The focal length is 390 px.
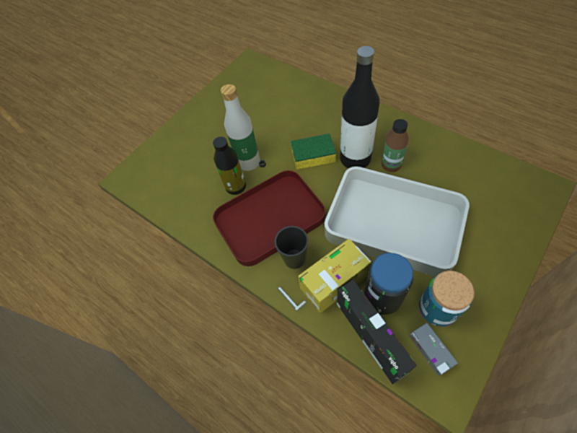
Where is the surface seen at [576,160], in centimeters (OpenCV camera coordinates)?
(125.2, -24.3, 168.1)

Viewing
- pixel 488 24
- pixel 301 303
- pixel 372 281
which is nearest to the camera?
pixel 372 281

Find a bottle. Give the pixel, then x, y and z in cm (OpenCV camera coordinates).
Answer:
(228,167), at (-12.9, -10.7, 83.9)

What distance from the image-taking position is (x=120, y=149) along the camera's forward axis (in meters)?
1.955

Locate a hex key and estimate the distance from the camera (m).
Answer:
(291, 300), 0.778 m

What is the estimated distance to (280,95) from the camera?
1.088 meters

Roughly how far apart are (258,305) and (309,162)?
73.7 centimetres

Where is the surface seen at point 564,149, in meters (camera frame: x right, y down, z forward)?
(1.224, -0.299, 1.717)

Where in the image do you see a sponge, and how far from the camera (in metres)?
(313, 151), 0.931 metres

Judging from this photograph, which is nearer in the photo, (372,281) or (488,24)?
(372,281)

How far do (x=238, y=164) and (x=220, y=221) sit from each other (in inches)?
5.46

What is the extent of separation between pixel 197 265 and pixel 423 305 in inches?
42.23

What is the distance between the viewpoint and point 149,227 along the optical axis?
1.701 metres

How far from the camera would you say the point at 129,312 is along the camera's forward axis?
151.0 cm

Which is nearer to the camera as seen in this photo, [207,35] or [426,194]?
[426,194]

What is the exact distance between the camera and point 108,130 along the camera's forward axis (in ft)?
6.661

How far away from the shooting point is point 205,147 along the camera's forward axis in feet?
3.329

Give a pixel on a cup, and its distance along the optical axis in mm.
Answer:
[292,245], 825 mm

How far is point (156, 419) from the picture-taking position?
3.387 ft

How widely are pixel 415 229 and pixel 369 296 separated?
0.211 metres

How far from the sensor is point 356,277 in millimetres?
747
